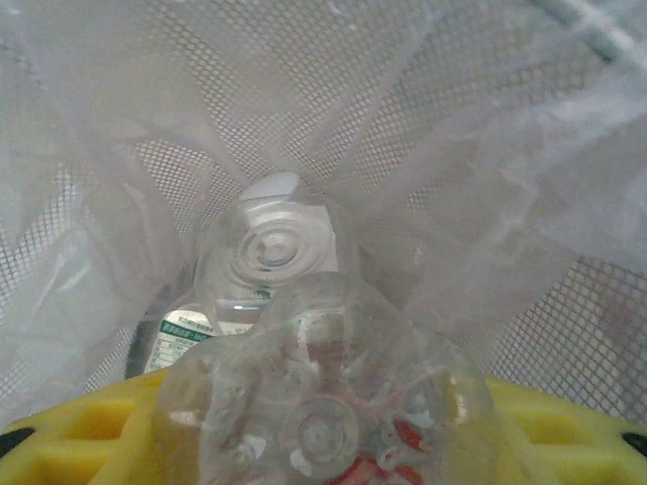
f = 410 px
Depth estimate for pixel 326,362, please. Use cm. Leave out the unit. 6.7
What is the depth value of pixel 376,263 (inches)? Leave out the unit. 8.6
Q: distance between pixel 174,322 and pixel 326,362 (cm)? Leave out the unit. 18.6
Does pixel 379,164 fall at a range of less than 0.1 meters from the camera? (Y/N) N
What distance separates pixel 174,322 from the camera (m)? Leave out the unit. 0.230
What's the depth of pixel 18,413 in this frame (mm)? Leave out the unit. 194
